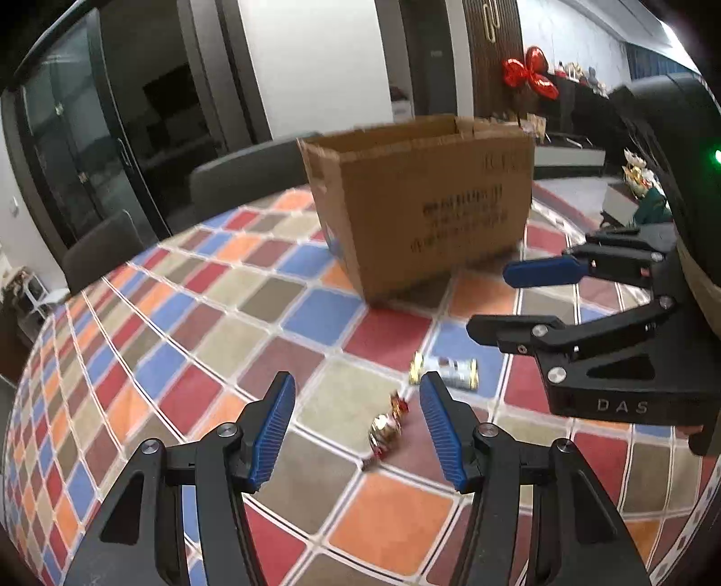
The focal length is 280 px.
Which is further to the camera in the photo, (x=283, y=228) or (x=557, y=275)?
(x=283, y=228)

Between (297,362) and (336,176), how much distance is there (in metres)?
0.168

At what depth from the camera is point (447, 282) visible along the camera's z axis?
294mm

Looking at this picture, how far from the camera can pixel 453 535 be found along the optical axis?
5.20 inches

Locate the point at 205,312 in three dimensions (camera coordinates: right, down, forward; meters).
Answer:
(-0.200, 0.008, 0.326)

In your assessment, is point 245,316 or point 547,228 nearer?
point 245,316

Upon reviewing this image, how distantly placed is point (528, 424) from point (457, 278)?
0.175 m

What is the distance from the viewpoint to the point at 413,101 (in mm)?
2634

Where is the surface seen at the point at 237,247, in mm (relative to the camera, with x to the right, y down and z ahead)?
(-199, -98, 425)

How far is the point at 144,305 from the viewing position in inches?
14.52

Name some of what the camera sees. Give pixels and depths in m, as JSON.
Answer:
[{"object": "brown cardboard box", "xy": [423, 212], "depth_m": 0.229}]

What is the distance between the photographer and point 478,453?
0.071m

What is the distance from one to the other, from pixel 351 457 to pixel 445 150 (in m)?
0.255

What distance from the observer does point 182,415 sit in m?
0.225

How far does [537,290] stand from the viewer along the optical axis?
0.873 feet

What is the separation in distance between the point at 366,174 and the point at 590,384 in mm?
190

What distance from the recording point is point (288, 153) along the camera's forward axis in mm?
572

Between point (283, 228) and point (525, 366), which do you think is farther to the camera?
point (283, 228)
